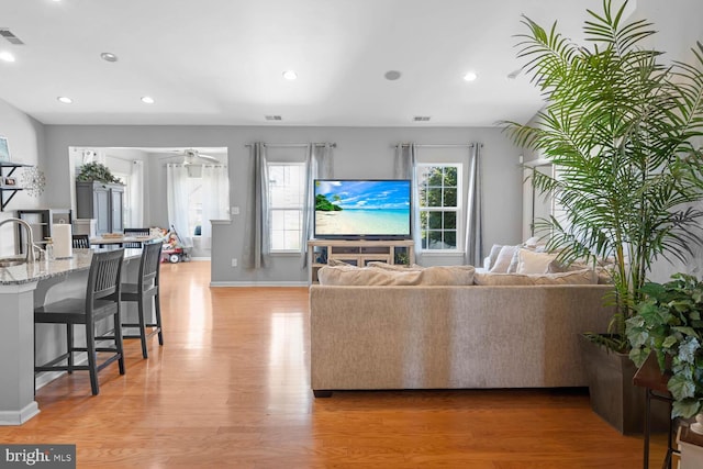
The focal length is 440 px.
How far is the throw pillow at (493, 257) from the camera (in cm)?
515.2
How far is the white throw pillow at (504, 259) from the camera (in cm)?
462.1
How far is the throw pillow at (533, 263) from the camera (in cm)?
374.4
